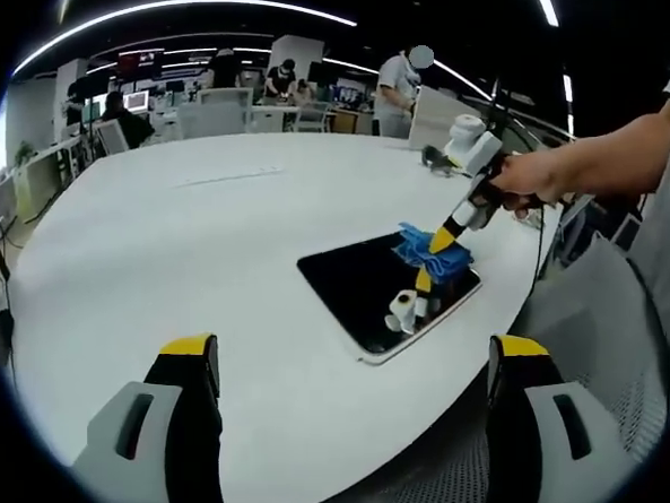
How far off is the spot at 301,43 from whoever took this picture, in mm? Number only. 3530
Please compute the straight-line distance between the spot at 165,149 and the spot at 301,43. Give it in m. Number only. 4.732
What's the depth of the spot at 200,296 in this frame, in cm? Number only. 24.2
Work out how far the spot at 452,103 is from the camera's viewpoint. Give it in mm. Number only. 1118
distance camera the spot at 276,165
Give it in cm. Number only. 64.6
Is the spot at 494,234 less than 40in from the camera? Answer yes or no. yes
